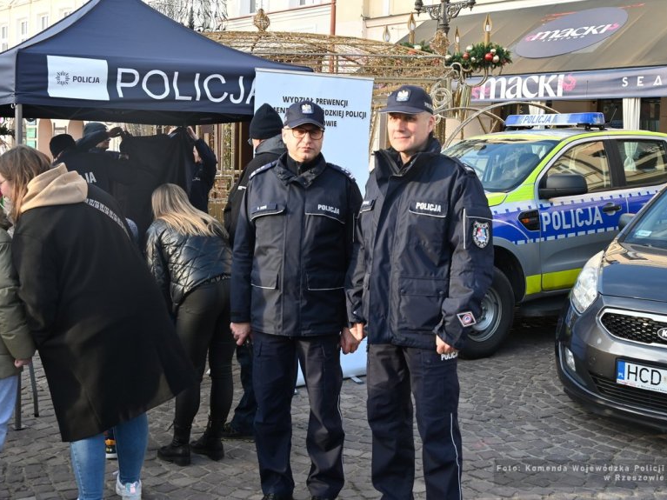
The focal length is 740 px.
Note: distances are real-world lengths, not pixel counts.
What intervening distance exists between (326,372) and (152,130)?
272 inches

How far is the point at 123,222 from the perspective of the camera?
342cm

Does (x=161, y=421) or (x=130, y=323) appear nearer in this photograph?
(x=130, y=323)

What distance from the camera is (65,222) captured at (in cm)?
310

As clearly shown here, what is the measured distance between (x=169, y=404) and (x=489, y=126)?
13.1 metres

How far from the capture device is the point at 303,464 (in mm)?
4254

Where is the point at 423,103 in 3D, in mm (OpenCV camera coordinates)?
(395, -638, 3228)

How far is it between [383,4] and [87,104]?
1558 centimetres

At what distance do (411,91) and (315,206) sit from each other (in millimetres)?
728

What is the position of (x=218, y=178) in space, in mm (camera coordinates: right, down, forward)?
(-1460, -907, 9387)

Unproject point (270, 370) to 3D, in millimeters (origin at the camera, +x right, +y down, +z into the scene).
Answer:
(-309, 591, 3638)

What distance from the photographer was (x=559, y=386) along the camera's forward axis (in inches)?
226

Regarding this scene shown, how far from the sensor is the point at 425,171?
324 cm

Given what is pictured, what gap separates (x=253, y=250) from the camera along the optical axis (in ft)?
12.3

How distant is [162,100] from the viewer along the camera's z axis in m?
4.90

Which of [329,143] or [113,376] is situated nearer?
[113,376]

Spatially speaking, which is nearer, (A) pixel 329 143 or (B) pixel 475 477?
(B) pixel 475 477

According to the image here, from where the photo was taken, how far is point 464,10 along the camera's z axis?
17148mm

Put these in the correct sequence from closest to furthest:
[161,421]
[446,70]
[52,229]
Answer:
[52,229] < [161,421] < [446,70]

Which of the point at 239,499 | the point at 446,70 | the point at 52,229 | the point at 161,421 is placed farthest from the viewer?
the point at 446,70

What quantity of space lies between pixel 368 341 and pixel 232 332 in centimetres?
86

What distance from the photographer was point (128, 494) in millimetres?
3556

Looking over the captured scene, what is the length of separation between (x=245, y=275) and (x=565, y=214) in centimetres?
384
